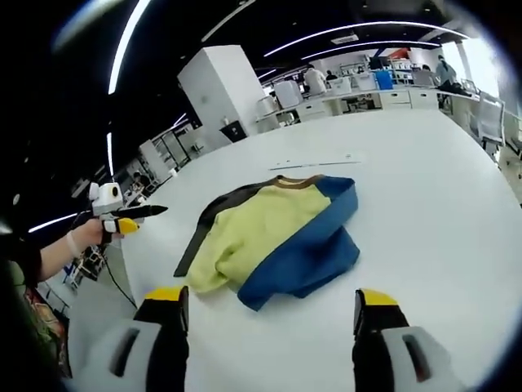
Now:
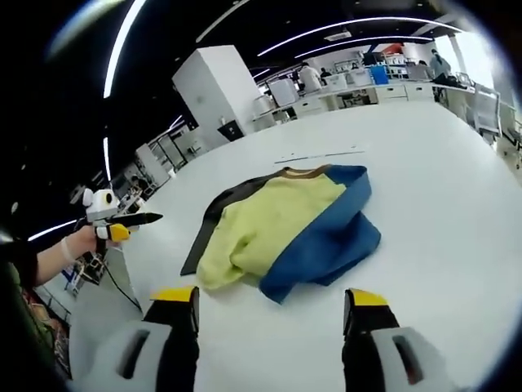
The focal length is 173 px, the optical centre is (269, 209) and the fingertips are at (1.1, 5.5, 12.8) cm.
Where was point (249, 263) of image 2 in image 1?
[233, 271]
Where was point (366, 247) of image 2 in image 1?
[343, 263]
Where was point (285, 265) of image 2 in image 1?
[262, 277]
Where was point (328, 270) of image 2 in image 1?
[304, 284]
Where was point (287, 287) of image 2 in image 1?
[264, 297]
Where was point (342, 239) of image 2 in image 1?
[321, 254]
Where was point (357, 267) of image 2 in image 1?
[333, 282]
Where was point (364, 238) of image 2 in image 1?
[342, 253]
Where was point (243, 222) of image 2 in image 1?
[231, 230]
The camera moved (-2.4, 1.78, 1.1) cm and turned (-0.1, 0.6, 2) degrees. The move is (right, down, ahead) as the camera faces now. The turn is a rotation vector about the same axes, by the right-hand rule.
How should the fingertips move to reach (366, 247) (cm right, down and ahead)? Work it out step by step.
Match in image 1: (343, 263)
Lens distortion: too large to triangulate
Depth ≈ 17.6 cm
Right of the camera ≈ 11.4 cm
Down from the camera ≈ 4.4 cm
Offset = (right, down, depth) − fingertips = (11.4, 4.4, 17.6) − (1.1, 5.5, 12.8) = (10.3, -1.1, 4.8) cm
Between the fingers? no
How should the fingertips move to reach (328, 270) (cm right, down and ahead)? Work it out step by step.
Match in image 1: (304, 284)
Lens distortion: too large to triangulate
Depth ≈ 17.2 cm
Right of the camera ≈ 6.4 cm
Down from the camera ≈ 6.6 cm
Offset = (right, down, depth) − fingertips = (6.4, 6.6, 17.2) − (1.1, 5.5, 12.8) = (5.3, 1.1, 4.4) cm
Between the fingers? no
